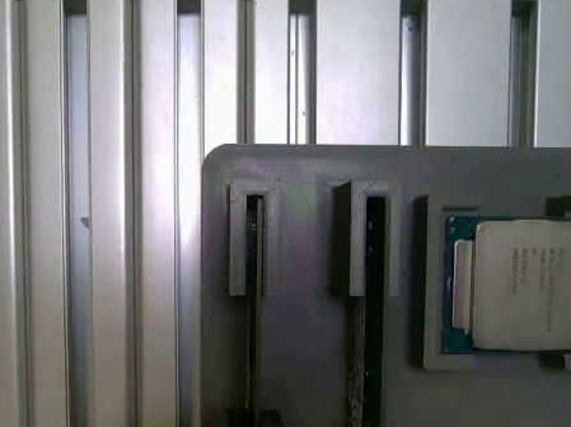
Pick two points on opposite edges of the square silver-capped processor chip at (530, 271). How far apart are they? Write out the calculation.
Actual size ≈ 4.2 cm
Opposite edges: (530, 220), (530, 350)
Size in pixels = 350 - 220 = 130 px
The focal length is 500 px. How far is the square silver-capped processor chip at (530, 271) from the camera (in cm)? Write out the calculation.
Distance from the camera = focal length * actual size / size in pixels = 500 * 4.2 / 130 = 16.2 cm
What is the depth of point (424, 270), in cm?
16.6
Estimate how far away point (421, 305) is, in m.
0.169
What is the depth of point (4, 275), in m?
0.179
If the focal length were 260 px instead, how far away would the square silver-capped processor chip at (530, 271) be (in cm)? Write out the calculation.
Distance from the camera = focal length * actual size / size in pixels = 260 * 4.2 / 130 = 8.4 cm
